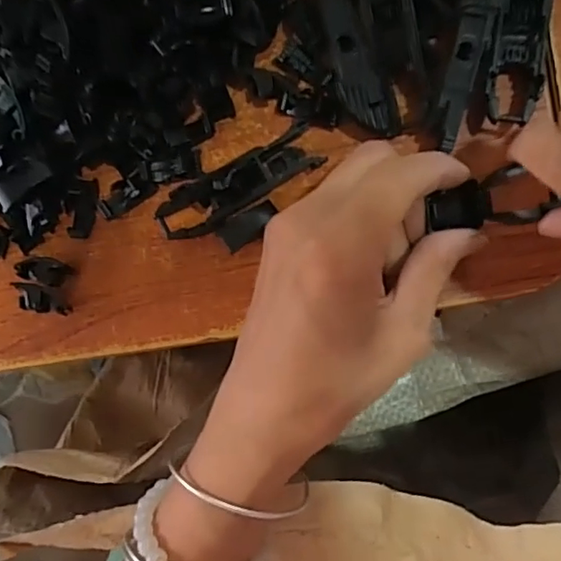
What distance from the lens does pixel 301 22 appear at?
0.764 ft

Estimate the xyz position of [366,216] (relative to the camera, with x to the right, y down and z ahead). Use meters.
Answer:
(0.027, -0.020, 0.176)

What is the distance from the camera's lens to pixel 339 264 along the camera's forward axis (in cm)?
17.0

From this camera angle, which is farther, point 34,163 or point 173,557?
point 34,163

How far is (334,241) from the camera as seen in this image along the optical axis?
0.170 meters

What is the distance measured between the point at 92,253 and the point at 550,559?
0.230 metres

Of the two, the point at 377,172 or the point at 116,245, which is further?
the point at 116,245

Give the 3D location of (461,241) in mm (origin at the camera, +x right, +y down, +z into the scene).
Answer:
(66, -14, 205)

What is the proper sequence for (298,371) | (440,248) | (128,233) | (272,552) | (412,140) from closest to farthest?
(298,371)
(440,248)
(412,140)
(128,233)
(272,552)

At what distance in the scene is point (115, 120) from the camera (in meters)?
0.235

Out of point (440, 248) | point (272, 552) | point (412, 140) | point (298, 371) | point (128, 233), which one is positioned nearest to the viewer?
point (298, 371)

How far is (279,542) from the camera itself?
10.88 inches

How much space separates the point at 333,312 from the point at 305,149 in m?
0.091

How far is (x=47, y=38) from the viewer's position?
210mm

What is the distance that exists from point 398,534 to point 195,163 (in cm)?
18.9

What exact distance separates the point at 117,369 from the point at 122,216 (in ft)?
0.490

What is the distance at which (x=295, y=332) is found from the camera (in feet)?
0.583

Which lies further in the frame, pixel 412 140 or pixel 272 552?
pixel 272 552

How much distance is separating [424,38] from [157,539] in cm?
22.4

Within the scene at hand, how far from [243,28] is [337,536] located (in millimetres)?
230

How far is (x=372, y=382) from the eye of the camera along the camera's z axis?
7.46 inches

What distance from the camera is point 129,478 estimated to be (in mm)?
267

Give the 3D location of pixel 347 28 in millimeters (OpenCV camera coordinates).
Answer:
(26, -97, 216)
